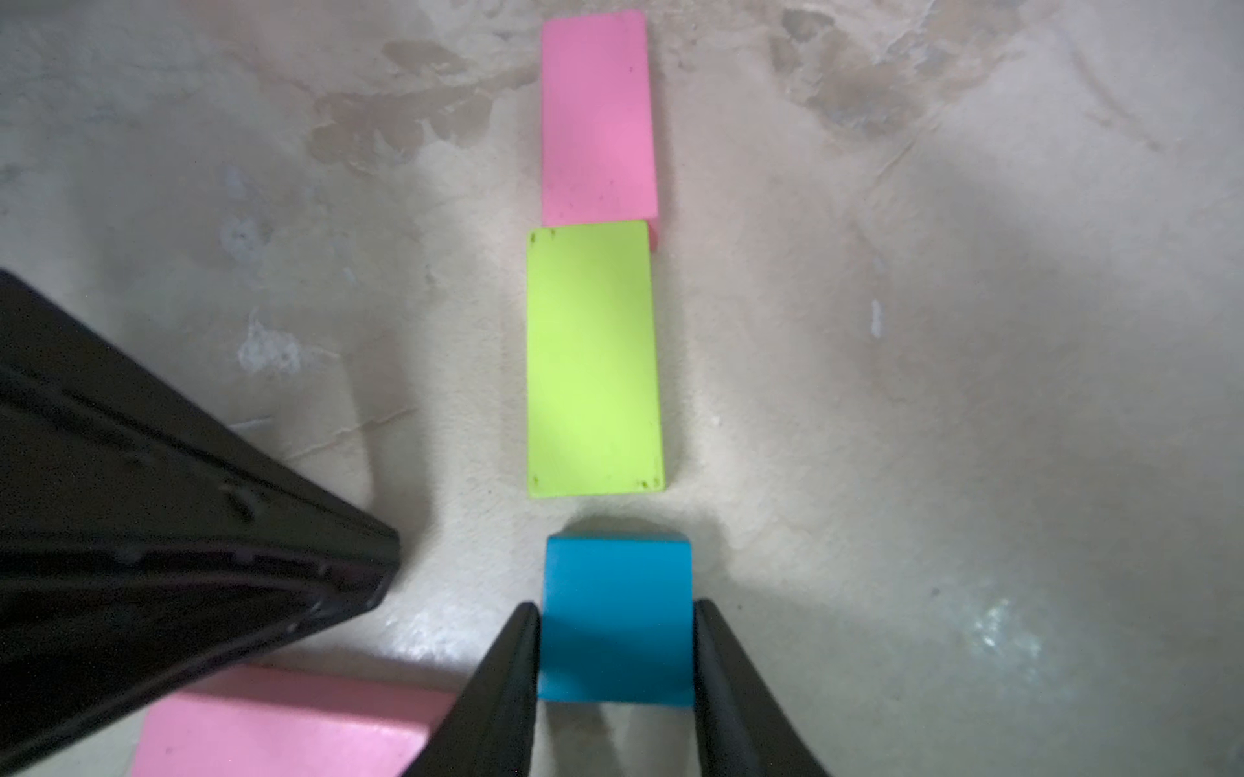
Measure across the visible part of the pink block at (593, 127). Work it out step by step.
True size ≈ 2.8 cm
Edges: (542, 128), (652, 127)
Size in pixels = √((652 − 542)² + (128 − 127)²) = 110 px
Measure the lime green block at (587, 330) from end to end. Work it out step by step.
True size ≈ 5.9 cm
Edges: (581, 225), (597, 493)
Size in pixels = √((597 − 581)² + (493 − 225)²) = 268 px
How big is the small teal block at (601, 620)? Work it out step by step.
True size ≈ 3.0 cm
Edges: (541, 620), (692, 620)
Size in pixels = 692 − 541 = 151 px
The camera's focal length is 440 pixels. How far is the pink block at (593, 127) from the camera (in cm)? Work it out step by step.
Depth = focal length × true size / size in pixels = 440 × 2.8 / 110 = 11.2 cm
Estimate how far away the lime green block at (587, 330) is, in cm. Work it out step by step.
Depth = focal length × true size / size in pixels = 440 × 5.9 / 268 = 9.7 cm
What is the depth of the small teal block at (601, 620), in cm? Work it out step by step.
Depth = focal length × true size / size in pixels = 440 × 3.0 / 151 = 8.7 cm
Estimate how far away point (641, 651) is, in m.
0.086
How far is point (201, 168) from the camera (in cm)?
13.7
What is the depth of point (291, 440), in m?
0.115
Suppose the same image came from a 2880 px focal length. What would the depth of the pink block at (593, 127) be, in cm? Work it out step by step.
Depth = focal length × true size / size in pixels = 2880 × 2.8 / 110 = 73.3 cm
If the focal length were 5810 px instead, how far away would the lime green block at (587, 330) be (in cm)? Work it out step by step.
Depth = focal length × true size / size in pixels = 5810 × 5.9 / 268 = 127.9 cm
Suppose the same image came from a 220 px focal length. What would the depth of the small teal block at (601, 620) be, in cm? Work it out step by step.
Depth = focal length × true size / size in pixels = 220 × 3.0 / 151 = 4.4 cm
